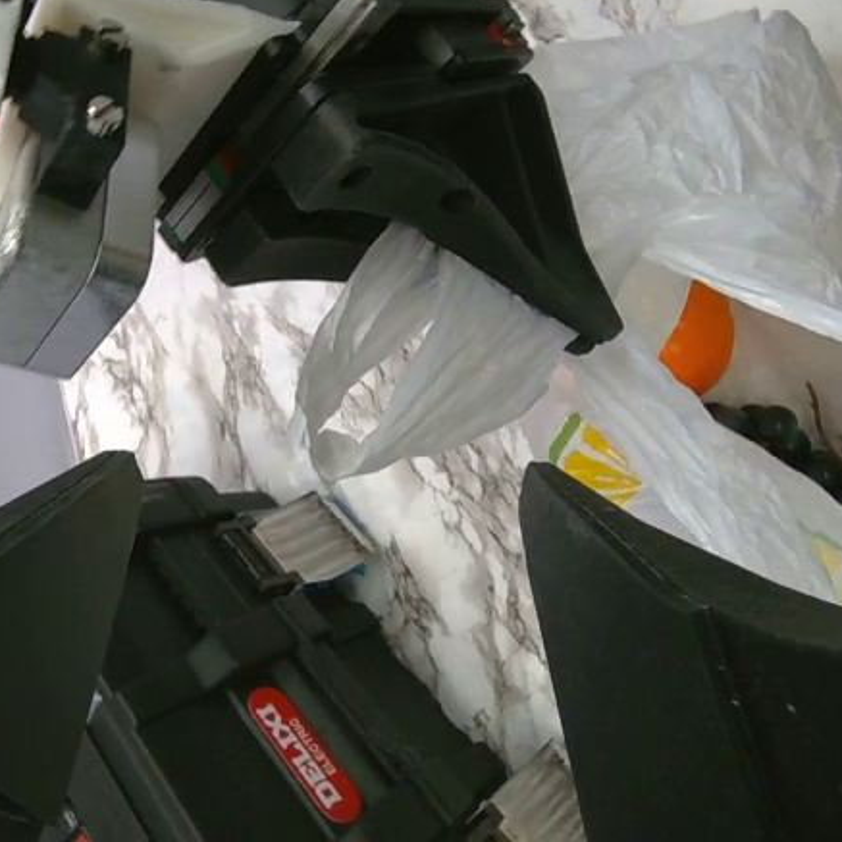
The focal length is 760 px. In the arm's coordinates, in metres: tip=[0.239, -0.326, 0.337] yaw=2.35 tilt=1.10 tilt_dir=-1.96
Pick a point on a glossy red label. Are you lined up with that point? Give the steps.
Glossy red label: at (334, 792)
Where the gripper would land if lowered vertically: (714, 461)
Offset right in the picture ~ -0.148 m
Offset up in the picture ~ -0.160 m
Picture right, in the arm's axes = (cos(yaw), sin(yaw)) = (cos(2.35), sin(2.35)) = (-0.703, 0.711)
Picture up, in the arm's axes = (-sin(yaw), cos(yaw)) = (-0.711, -0.703)
Move = offset right * picture right + offset up * picture up = -0.148 * (-0.703, 0.711) + (-0.160) * (-0.711, -0.703) = (0.218, 0.007) m
Target = tip + move = (0.239, -0.326) + (0.218, 0.007) = (0.457, -0.319) m
Distance to move = sqrt(0.218**2 + 0.007**2) = 0.218 m
Lined up (within 0.02 m)? 0.218 >= 0.02, so no
